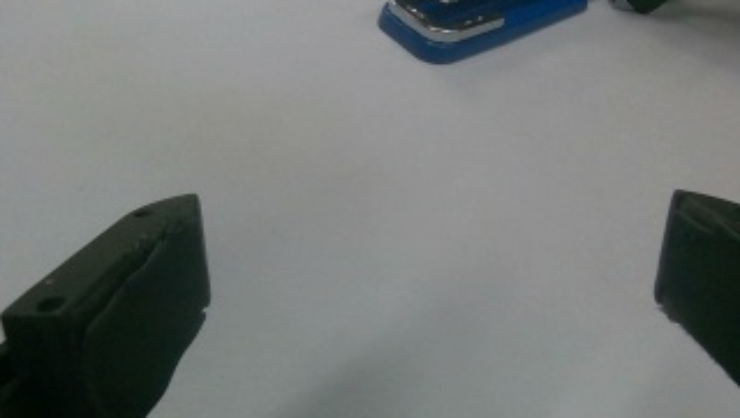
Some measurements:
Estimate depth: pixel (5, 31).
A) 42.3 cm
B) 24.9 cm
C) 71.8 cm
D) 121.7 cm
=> B)
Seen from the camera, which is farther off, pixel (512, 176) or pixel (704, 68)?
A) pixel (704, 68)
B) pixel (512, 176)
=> A)
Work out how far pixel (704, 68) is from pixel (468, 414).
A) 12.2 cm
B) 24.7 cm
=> B)
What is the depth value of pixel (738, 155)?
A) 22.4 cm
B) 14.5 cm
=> A)
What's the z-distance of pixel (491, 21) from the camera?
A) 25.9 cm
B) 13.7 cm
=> A)
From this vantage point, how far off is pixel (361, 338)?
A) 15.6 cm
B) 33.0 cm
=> A)
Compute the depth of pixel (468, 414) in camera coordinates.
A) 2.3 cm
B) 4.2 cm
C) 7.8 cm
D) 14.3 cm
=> D)
